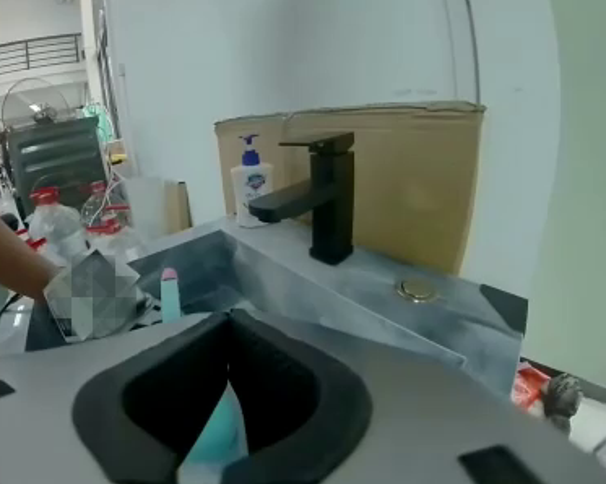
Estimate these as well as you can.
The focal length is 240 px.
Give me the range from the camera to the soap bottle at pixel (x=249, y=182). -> 409 millimetres.
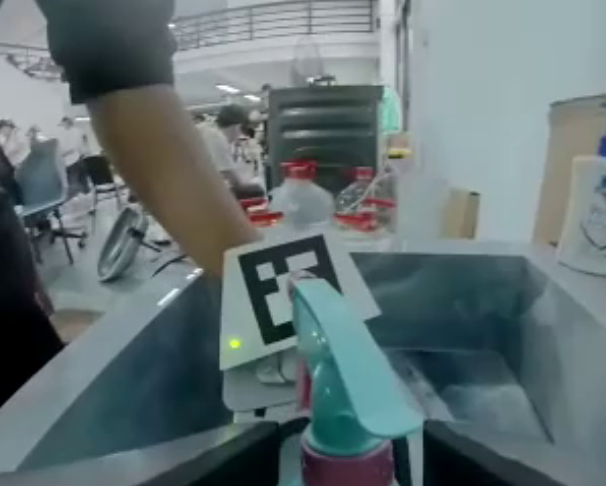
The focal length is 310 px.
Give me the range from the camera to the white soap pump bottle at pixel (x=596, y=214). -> 211 millimetres.
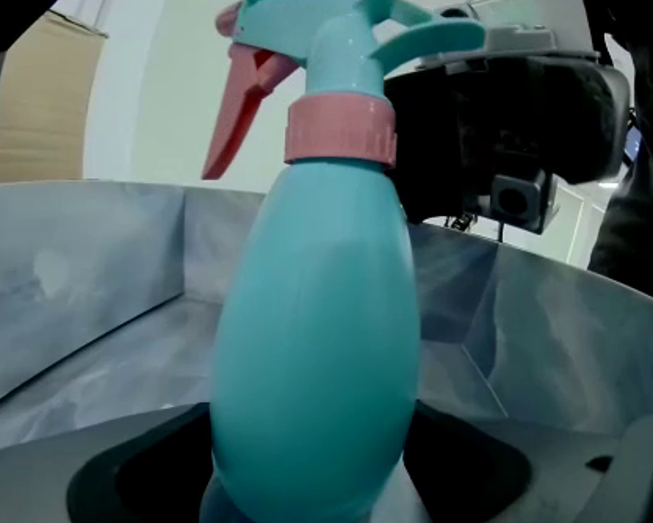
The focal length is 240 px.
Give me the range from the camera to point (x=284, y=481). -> 65 millimetres.
